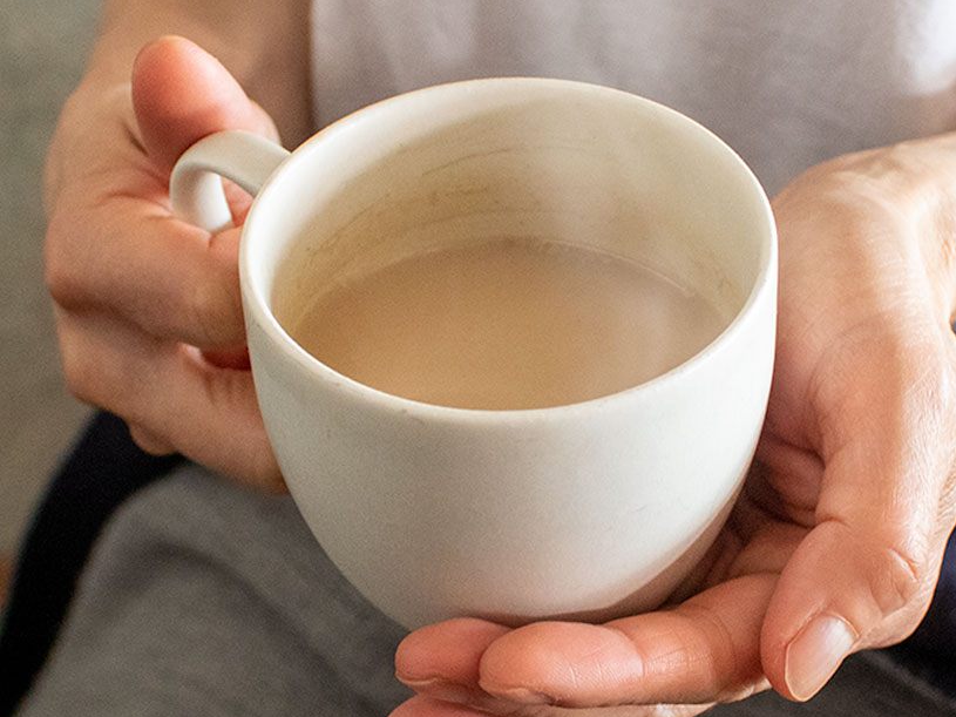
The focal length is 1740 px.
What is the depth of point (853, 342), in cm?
35.2
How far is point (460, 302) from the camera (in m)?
0.388
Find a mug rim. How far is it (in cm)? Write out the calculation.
Pixel: (488, 414)
Endpoints: (239, 259), (774, 255)
Span in pixels = √((774 - 239)² + (259 - 255)²) = 535 px
Physical span ≈ 9.5 cm
Distance = focal length · physical span / span in pixels = 1740 · 9.5 / 535 = 30.9 cm
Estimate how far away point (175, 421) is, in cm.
40.5
